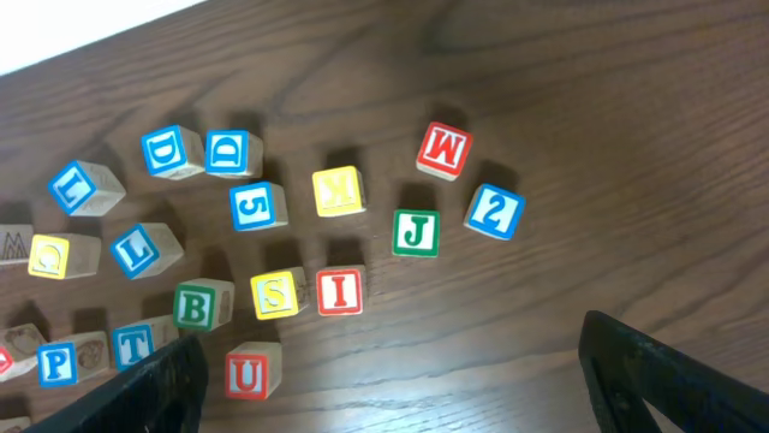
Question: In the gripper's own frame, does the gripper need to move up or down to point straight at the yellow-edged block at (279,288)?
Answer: Down.

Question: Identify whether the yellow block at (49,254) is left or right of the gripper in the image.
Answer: Left.

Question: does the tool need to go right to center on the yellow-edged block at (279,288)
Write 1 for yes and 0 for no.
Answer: 0

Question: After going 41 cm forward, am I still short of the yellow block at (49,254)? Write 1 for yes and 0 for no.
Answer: 0

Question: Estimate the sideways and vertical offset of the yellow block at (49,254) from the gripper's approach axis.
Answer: Left 24.5 cm and down 7.4 cm.

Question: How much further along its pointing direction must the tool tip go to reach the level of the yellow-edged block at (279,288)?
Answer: About 15.0 cm.

